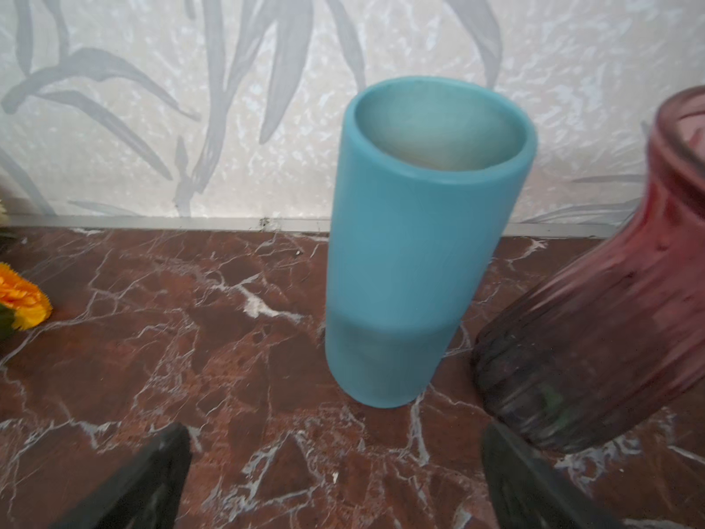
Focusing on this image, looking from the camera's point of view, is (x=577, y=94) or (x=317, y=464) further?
(x=577, y=94)

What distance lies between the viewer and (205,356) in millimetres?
280

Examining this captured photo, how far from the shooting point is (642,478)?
0.788 feet

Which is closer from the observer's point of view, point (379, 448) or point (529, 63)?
point (379, 448)

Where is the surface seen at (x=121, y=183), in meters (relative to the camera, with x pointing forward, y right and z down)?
(0.374, -0.306, -0.100)

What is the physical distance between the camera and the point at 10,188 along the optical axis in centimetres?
37.6

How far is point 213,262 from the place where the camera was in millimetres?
345

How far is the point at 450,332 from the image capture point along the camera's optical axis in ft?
0.61

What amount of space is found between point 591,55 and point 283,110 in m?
0.28

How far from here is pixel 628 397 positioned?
18.0cm

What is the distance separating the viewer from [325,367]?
27.8cm

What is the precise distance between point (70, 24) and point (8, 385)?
31.7cm

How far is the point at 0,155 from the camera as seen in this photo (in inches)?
13.45

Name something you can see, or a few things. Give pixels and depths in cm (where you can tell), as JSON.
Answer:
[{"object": "pink glass vase", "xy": [635, 298]}, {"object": "upright teal vase", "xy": [420, 238], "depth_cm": 11.8}]

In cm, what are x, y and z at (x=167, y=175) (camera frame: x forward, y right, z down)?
(36.6, -23.7, -10.6)

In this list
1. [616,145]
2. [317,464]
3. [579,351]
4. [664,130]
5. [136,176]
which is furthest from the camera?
[136,176]

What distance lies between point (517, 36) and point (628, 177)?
8.83 inches

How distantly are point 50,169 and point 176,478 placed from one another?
1.535 ft
